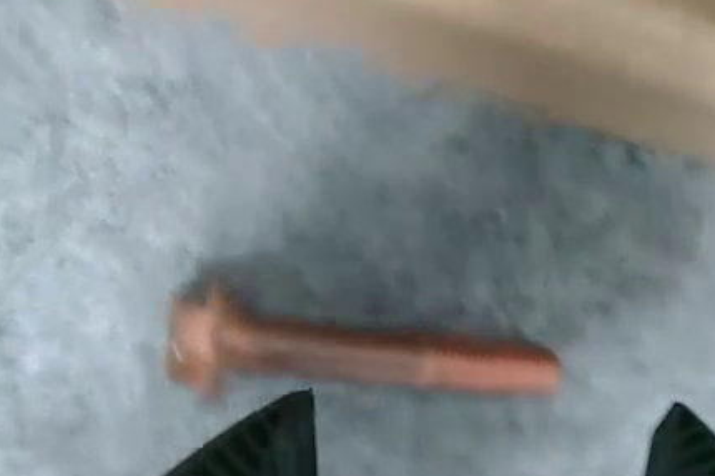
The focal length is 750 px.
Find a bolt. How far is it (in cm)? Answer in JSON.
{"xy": [364, 355], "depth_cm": 13.7}
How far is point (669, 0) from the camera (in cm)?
14.0
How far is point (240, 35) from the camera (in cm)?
12.9
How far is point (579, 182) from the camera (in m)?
0.147
